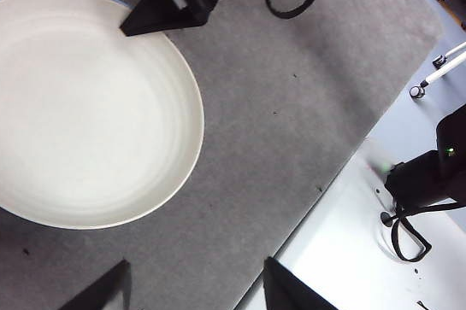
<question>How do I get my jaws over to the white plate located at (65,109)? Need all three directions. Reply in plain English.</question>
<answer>It needs 0.116 meters left, 0.008 meters up and 0.231 meters forward.</answer>
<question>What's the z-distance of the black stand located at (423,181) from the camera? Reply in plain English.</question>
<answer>Maybe 0.471 meters.</answer>
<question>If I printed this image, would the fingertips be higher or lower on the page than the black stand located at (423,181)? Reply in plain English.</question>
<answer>The fingertips are lower in the image.</answer>
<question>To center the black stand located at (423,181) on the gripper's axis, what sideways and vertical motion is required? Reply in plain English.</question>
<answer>The in-plane displacement from the gripper axis to the black stand located at (423,181) amounts to 0.270 meters right and 0.099 meters down.</answer>
